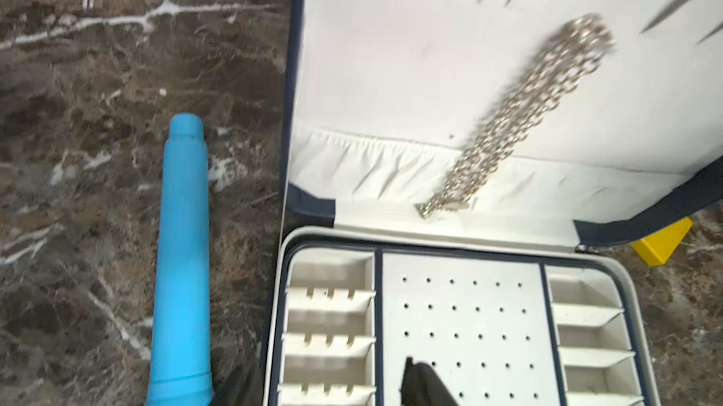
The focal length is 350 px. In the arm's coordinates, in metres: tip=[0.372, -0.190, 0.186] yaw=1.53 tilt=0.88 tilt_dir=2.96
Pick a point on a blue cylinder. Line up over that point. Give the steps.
Blue cylinder: at (180, 283)
Where the gripper would land: (299, 357)
Offset right in the image ≈ -0.074 m
Offset up in the image ≈ 0.039 m
Image right, in the arm's axes = (cos(yaw), sin(yaw)) = (cos(1.53), sin(1.53)) = (0.041, 0.999)
Image up, in the arm's axes = (-sin(yaw), cos(yaw)) = (-0.999, 0.041)
Move = offset right · image right + offset up · image up = -0.074 · (0.041, 0.999) + 0.039 · (-0.999, 0.041) = (-0.042, -0.072) m
Target = tip + move = (0.372, -0.190) + (-0.042, -0.072) = (0.330, -0.262) m
Length of the move = √((-0.042)² + (-0.072)²) = 0.083 m
Lined up already (within 0.02 m)? 0.083 ≥ 0.02, so no
